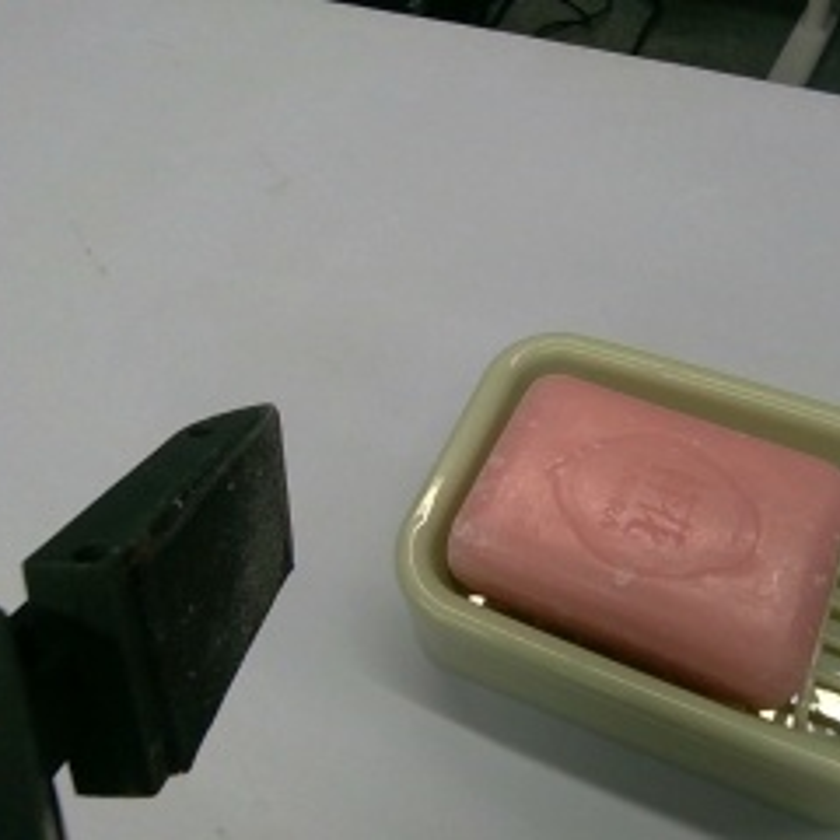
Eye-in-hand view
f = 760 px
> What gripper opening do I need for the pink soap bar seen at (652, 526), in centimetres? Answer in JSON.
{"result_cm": 5.3}
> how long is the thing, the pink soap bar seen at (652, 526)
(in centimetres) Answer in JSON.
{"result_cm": 7.5}
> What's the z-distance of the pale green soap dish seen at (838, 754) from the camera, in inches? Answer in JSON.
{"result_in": 5.6}
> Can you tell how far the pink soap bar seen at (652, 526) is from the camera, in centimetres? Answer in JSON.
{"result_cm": 15.7}
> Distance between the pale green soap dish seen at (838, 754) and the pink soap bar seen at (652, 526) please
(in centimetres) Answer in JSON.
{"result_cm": 5.4}
